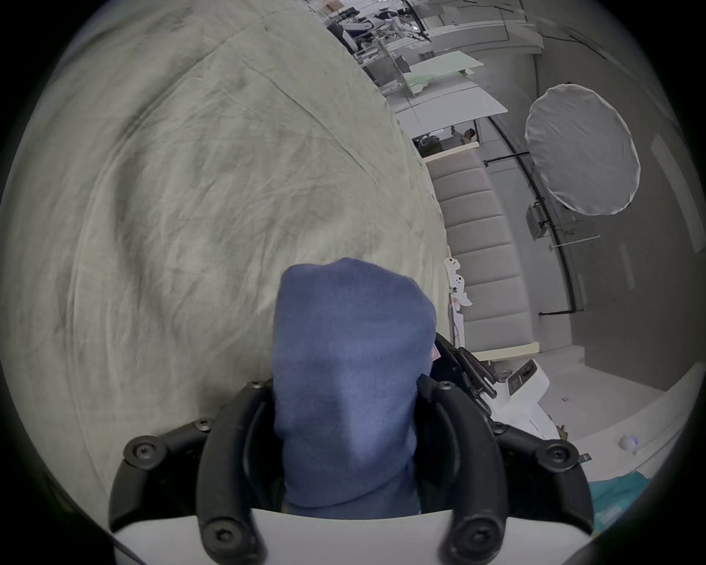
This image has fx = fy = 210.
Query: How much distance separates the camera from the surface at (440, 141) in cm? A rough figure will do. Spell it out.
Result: Three hundred seventy-two centimetres
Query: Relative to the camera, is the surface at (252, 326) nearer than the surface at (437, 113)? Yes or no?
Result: Yes
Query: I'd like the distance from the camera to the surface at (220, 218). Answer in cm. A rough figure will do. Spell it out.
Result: Eight centimetres
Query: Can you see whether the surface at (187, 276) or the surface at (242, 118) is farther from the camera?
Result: The surface at (242, 118)
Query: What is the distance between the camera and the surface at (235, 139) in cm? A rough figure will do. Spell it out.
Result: Nine centimetres
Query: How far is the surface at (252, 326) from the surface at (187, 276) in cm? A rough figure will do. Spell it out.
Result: Four centimetres
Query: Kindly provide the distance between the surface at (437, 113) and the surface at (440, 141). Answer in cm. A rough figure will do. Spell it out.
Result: One hundred ninety-two centimetres
